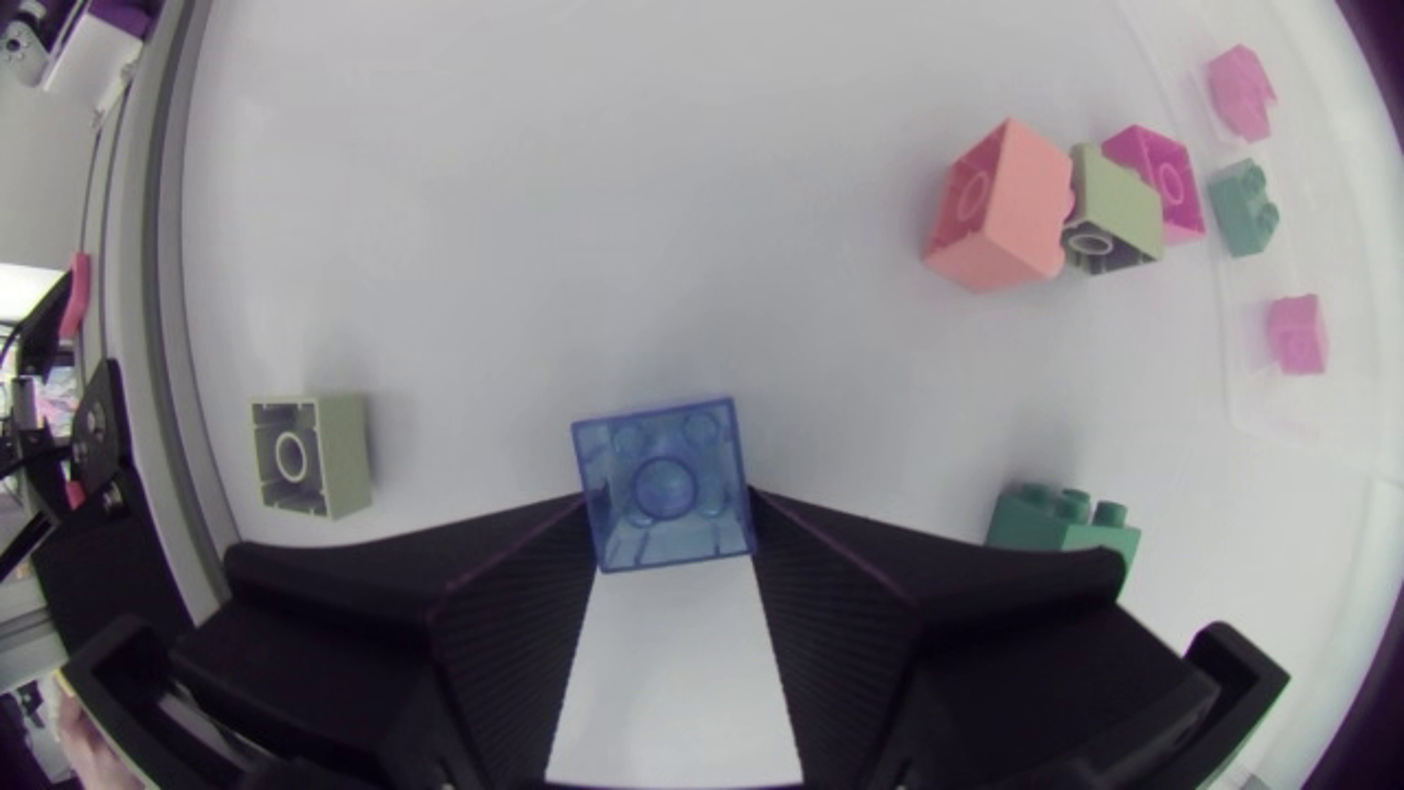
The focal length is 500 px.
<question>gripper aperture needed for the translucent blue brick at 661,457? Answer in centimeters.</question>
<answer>3.8 cm</answer>
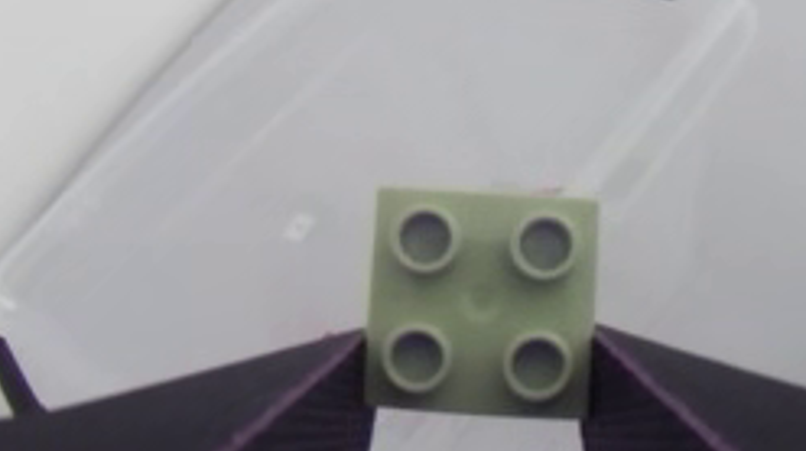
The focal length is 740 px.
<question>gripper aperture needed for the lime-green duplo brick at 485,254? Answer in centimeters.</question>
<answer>2.9 cm</answer>
